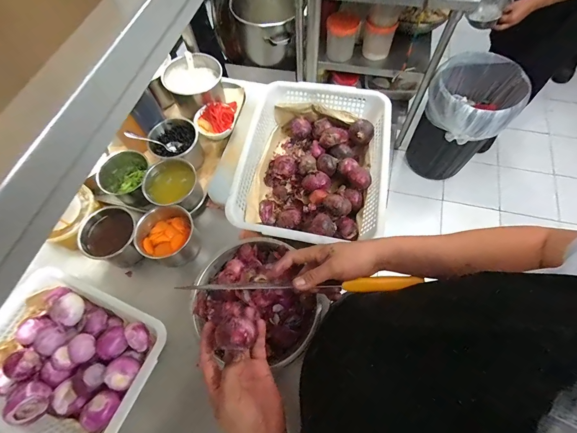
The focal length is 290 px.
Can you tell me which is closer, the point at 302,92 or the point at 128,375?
the point at 128,375

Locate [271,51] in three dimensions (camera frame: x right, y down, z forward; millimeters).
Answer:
(-86, -859, 1523)

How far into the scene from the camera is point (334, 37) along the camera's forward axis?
4.578 ft

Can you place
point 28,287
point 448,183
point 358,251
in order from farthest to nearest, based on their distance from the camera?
point 448,183
point 28,287
point 358,251

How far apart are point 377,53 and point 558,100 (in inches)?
62.96

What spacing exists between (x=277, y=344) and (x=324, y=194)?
316mm

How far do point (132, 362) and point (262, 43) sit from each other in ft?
5.02

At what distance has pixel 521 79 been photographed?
50.01 inches

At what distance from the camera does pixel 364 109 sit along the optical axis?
2.336 feet

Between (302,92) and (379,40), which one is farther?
(379,40)

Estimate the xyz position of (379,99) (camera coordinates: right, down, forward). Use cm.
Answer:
(20.8, -27.0, 67.3)

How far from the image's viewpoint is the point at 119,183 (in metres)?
0.77

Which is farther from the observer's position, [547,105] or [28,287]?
[547,105]

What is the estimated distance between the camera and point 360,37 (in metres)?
1.38

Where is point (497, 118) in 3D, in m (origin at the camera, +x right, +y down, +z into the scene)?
(0.857, -0.401, 1.200)

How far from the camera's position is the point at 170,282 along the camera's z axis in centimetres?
73.9

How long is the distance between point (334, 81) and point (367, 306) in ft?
4.72

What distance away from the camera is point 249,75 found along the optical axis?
1.59 m

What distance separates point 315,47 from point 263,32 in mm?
901

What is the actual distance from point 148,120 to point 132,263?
360mm

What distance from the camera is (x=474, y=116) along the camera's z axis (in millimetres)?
1243

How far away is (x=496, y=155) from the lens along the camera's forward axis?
1737 millimetres

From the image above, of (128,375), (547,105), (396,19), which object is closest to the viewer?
(128,375)
